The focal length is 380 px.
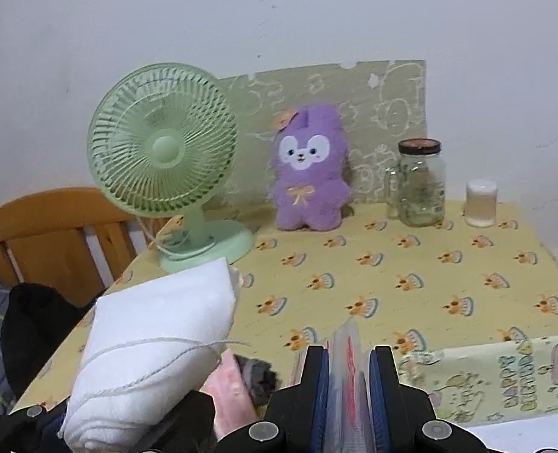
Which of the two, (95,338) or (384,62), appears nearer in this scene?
(95,338)

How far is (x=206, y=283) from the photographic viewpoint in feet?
0.471

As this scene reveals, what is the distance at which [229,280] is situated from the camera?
0.147 metres

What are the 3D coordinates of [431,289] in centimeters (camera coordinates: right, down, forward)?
(18.9, 7.8, 43.4)

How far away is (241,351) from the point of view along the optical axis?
1.311ft

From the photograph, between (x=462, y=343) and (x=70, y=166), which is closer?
(x=462, y=343)

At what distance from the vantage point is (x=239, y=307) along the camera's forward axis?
476mm

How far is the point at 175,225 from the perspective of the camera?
786mm

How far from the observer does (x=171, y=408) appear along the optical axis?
107mm

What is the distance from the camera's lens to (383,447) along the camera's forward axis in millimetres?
69

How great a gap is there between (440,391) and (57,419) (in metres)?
0.232

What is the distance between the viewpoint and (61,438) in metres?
0.096

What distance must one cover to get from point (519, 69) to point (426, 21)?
192 mm

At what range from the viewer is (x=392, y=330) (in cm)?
38.3

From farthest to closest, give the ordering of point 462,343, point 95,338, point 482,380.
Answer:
point 462,343
point 482,380
point 95,338

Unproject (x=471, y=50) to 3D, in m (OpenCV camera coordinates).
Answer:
(0.324, -0.326, 0.553)

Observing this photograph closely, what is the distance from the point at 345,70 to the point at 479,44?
0.248m

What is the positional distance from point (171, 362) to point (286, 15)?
2.155 ft

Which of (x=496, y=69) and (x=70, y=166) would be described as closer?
(x=496, y=69)

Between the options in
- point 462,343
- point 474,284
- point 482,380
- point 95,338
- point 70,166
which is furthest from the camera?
point 70,166

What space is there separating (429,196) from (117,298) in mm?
537

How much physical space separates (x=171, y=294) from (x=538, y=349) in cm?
23.7

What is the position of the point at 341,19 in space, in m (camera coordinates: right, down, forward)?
(0.094, -0.372, 0.590)
